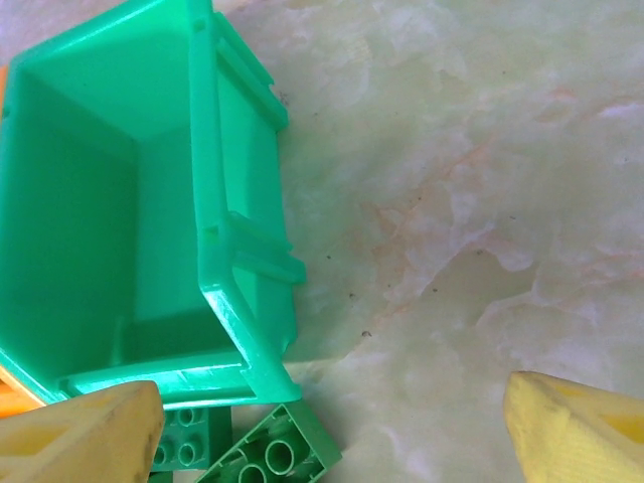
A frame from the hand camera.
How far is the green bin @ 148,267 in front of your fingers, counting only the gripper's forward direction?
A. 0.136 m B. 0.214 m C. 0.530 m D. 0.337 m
A
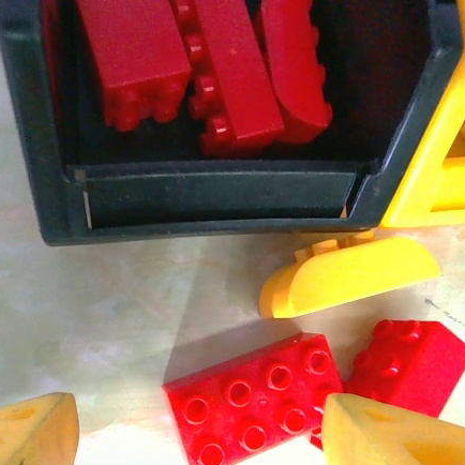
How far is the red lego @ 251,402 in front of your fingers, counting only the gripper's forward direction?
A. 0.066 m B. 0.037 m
B
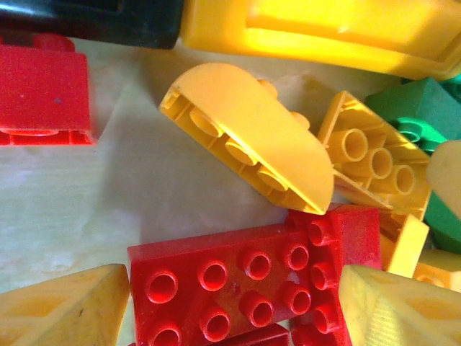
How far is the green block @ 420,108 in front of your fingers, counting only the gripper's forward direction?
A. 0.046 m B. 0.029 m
A
